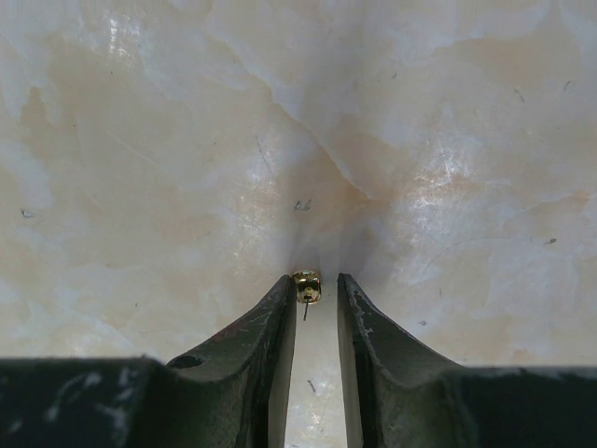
Between the gold stud at (307, 287) and point (525, 286), the distance is 8.0 cm.
In this image, the depth of point (314, 35) is roughly 11.6 cm.
The direct distance between point (122, 112) and point (314, 35) works out to 6.5 cm.
The vector from point (592, 259) to point (521, 73) has a length of 7.1 cm.
